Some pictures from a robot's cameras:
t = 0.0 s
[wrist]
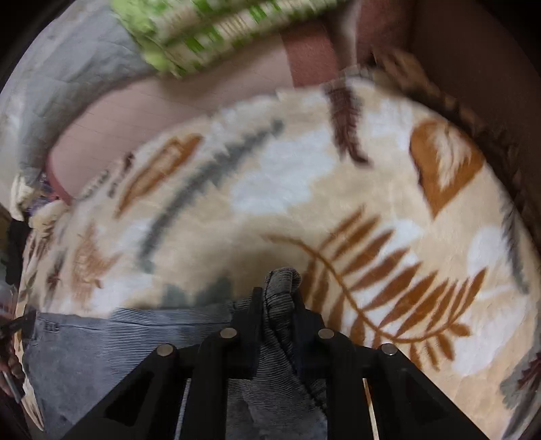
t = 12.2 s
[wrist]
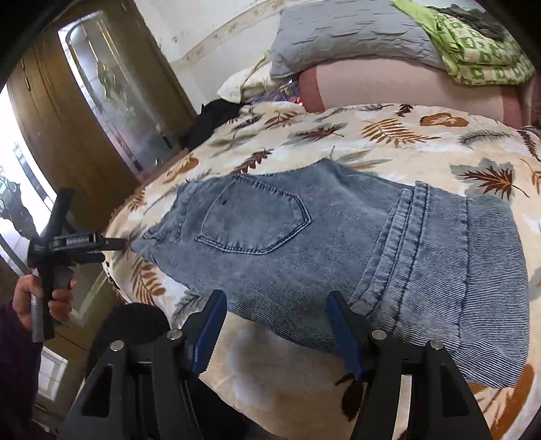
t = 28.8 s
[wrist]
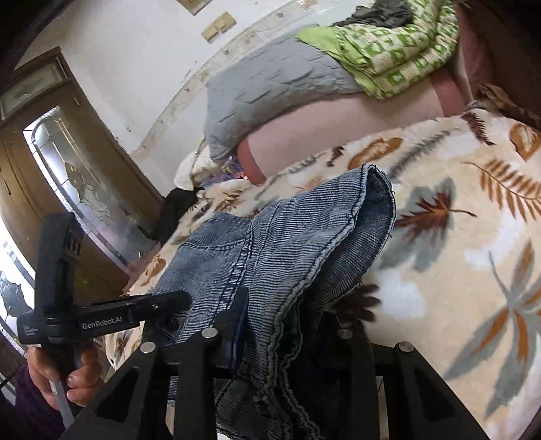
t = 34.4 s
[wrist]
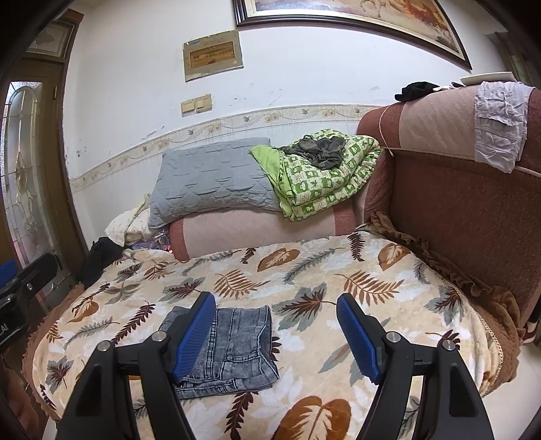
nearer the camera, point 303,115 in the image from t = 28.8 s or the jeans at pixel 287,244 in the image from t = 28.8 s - The jeans at pixel 287,244 in the image from t = 28.8 s
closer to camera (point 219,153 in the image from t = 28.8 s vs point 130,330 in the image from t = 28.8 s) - Point 130,330 in the image from t = 28.8 s
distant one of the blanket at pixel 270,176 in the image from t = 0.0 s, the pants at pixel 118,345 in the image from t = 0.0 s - The blanket
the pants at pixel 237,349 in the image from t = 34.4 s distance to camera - 326 mm
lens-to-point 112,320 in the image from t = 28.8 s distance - 100 mm
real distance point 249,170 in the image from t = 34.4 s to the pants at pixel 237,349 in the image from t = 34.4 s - 664 mm
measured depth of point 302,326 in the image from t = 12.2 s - 143 mm
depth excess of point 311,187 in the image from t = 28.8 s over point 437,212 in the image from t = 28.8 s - 247 mm
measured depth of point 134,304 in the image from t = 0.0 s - 172 mm
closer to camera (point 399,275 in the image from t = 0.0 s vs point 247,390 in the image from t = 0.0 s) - Point 247,390 in the image from t = 0.0 s
